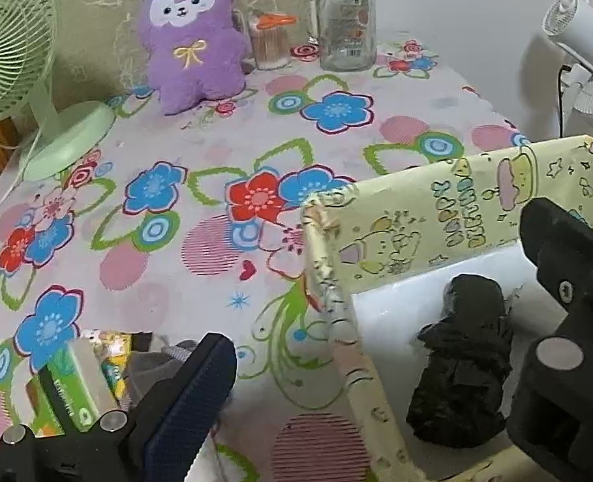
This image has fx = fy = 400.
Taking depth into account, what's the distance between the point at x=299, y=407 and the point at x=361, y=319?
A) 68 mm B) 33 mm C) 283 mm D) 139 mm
A
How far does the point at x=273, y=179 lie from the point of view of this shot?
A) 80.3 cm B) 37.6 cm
B
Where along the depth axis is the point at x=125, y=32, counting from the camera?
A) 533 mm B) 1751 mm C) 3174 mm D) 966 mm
A
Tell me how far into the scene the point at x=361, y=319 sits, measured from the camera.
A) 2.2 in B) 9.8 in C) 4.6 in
B
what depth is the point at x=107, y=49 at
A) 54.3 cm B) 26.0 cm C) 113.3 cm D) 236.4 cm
A
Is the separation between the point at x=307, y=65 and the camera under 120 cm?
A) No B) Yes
B
